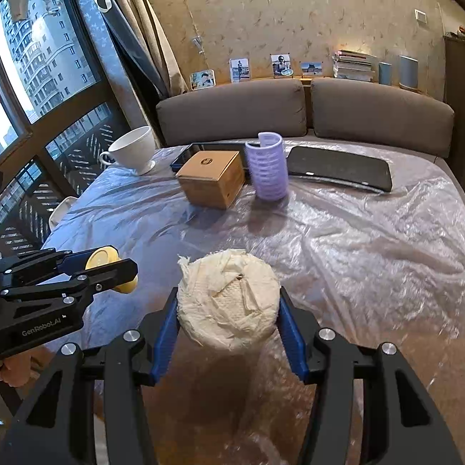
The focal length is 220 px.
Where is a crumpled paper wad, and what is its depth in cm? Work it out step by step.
Pixel: (228, 300)
Edges: (177, 299), (278, 302)
Size in the image = sqrt((278 - 177)^2 + (302 - 299)^2) = 101 px
Physical size: about 4.9 cm
Distance = focal length * physical size / size in the image = 220 * 4.9 / 101 = 10.7 cm
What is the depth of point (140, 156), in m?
0.331
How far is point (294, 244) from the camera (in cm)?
20.1
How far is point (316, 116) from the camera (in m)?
1.009
